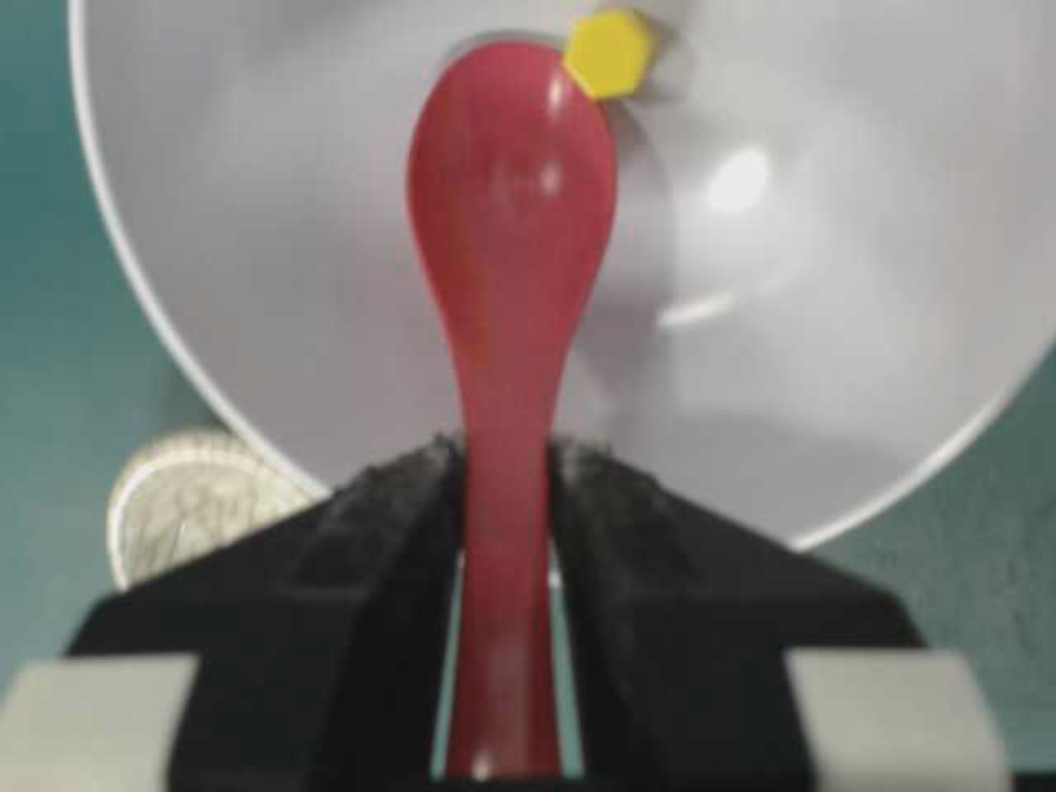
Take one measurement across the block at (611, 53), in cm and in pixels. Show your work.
Actual size ≈ 1.6 cm
Edges: (571, 34), (648, 72)
Size in the image = √((648 − 571)² + (72 − 34)²) = 86 px
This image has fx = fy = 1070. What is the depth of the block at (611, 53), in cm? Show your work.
Distance = focal length × actual size ÷ size in the image = 1070 × 1.6 ÷ 86 = 19.9 cm
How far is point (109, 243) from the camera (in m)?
0.256
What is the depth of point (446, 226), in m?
0.180
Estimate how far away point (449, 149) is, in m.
0.185
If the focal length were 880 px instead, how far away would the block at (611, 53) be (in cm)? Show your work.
Distance = focal length × actual size ÷ size in the image = 880 × 1.6 ÷ 86 = 16.4 cm
